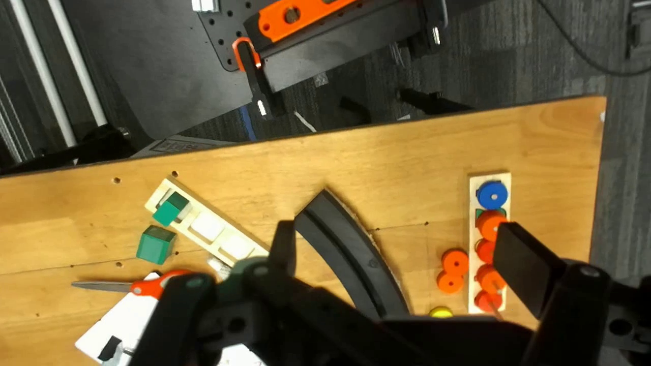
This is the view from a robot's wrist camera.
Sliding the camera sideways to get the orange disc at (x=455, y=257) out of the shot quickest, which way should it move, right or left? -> left
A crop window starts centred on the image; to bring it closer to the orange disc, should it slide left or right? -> right
